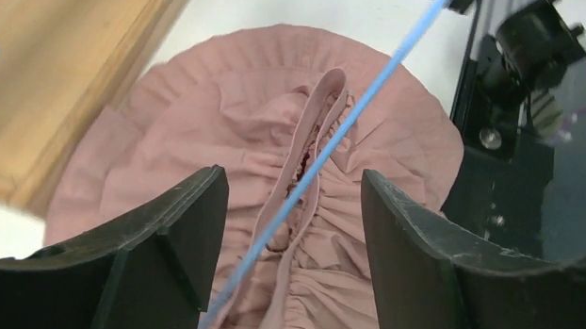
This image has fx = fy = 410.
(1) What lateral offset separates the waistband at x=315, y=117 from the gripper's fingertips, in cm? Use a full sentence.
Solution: Measured left/right from the fingertips, the waistband at x=315, y=117 sits 1.2 centimeters to the right.
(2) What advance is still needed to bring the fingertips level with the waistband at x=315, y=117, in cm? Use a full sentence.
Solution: The axial distance from the jaws to the waistband at x=315, y=117 is 17.0 centimeters.
